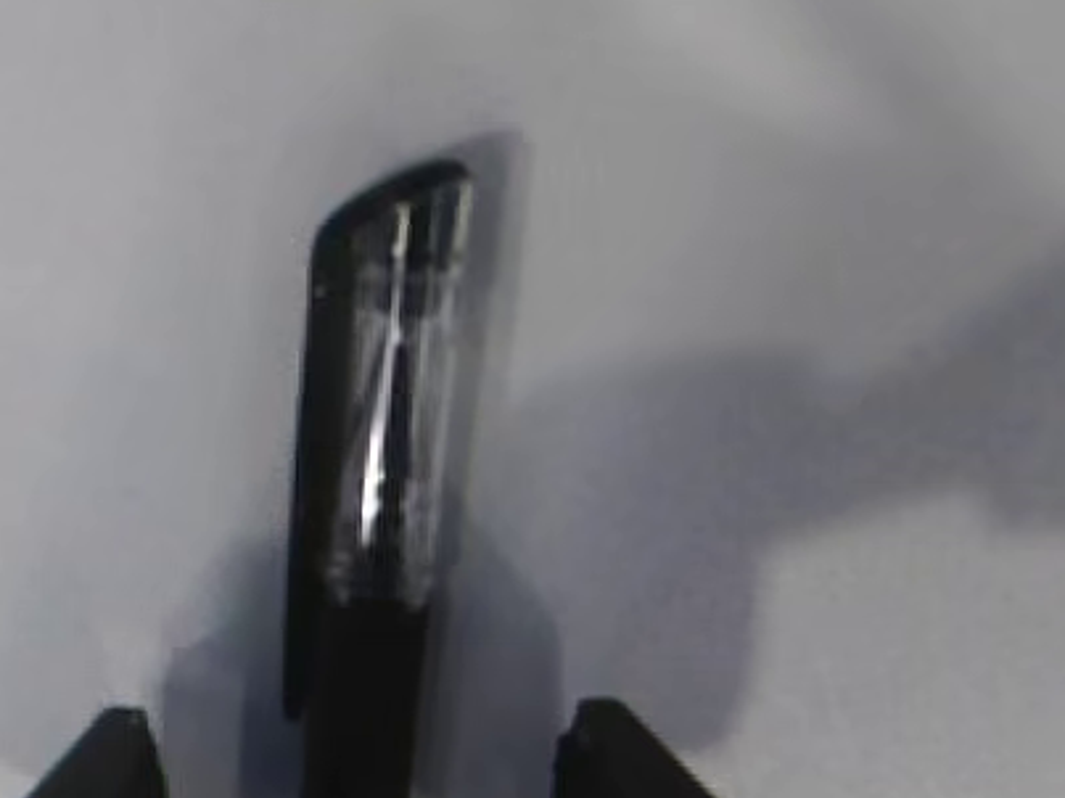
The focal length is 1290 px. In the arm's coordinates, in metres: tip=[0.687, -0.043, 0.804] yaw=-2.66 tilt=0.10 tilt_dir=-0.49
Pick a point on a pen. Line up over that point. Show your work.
Pen: pixel (371, 653)
Spot straight below the gripper: (349, 743)
Error right in the picture ~ 0.001 m
Error up in the picture ~ 0.011 m
Picture right, in the arm's axes = (cos(yaw), sin(yaw)) = (cos(-2.66), sin(-2.66)) = (-0.886, -0.463)
Picture up, in the arm's axes = (-sin(yaw), cos(yaw)) = (0.463, -0.886)
Move = error right * picture right + error up * picture up = 0.001 * (-0.886, -0.463) + 0.011 * (0.463, -0.886) = (0.004, -0.010) m
New position = tip + move = (0.687, -0.043) + (0.004, -0.010) = (0.691, -0.053) m
Length of the move = sqrt(0.004**2 + (-0.010)**2) = 0.011 m
Lined up to begin with (within 0.02 m)? 0.011 < 0.02, so yes
